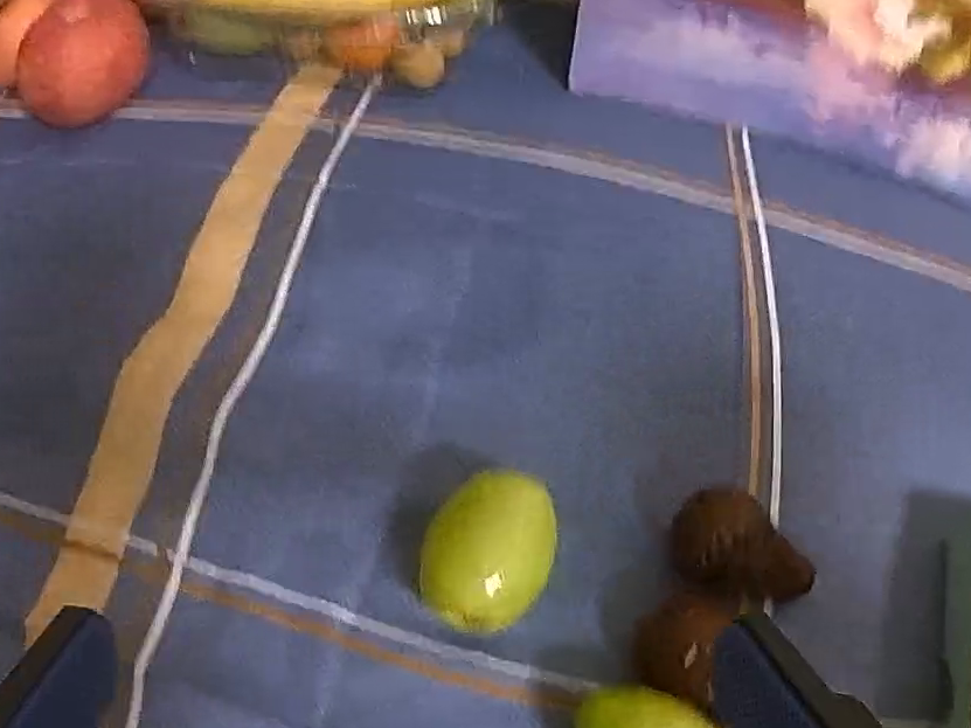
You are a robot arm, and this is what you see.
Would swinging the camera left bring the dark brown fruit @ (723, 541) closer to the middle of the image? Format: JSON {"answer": "no"}
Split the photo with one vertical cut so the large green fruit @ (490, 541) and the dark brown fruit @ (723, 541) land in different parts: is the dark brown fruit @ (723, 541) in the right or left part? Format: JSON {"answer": "right"}
